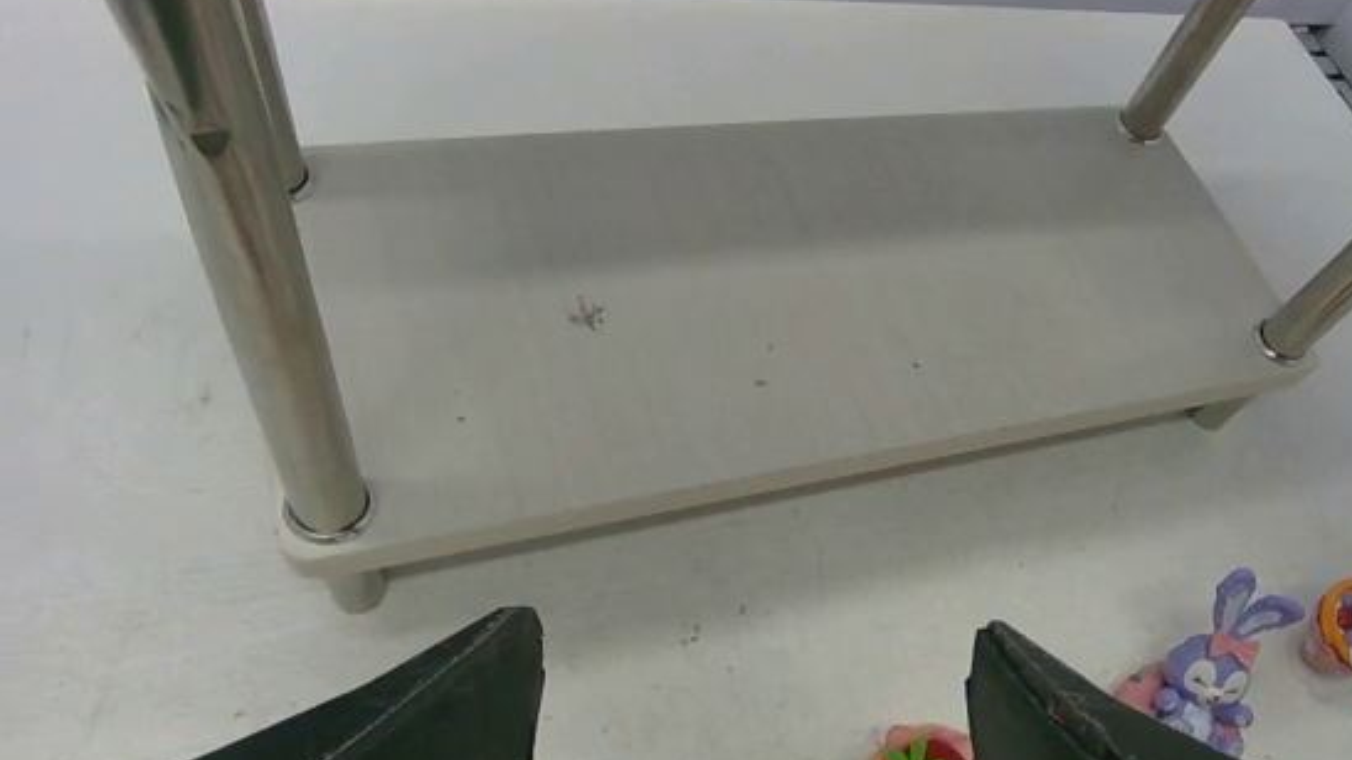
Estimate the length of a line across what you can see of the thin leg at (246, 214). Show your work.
Actual size: about 2.2 cm
Edges: (194, 233), (287, 200)
Apparent size = sqrt((287 - 194)^2 + (233 - 200)^2) = 99 px
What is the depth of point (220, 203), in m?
0.21
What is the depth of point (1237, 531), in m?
0.52
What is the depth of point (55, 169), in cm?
45.2
